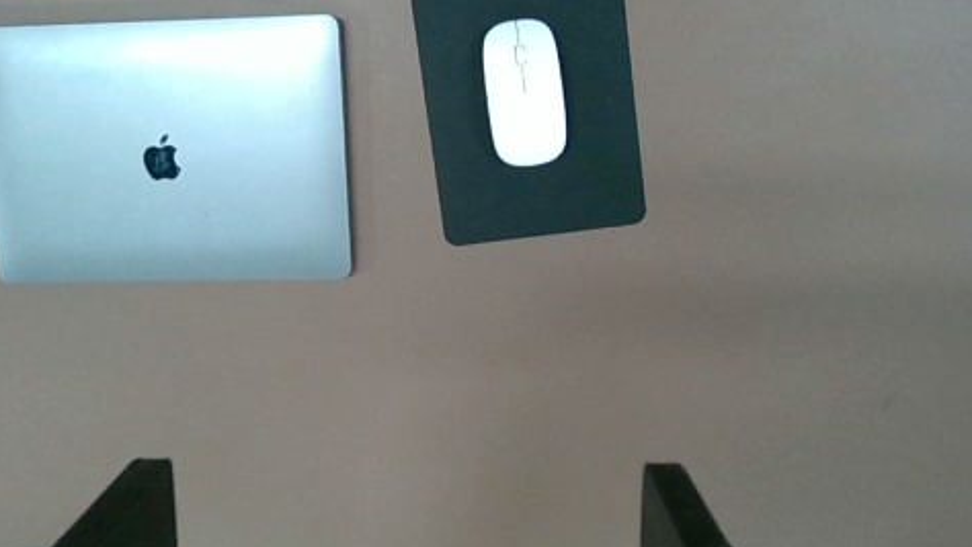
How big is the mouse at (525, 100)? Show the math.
Physical size: about 11.2 cm
Opposite edges: (516, 19), (532, 163)
Size in the image = sqrt((532 - 516)^2 + (163 - 19)^2) = 145 px
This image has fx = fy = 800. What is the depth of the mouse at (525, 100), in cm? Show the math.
Depth = focal length * physical size / size in the image = 800 * 11.2 / 145 = 61.8 cm
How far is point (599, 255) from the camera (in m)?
0.649
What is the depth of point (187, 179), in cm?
64.5
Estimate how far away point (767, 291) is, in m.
0.649
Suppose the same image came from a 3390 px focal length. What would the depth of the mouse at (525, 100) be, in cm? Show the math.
Depth = focal length * physical size / size in the image = 3390 * 11.2 / 145 = 261.8 cm
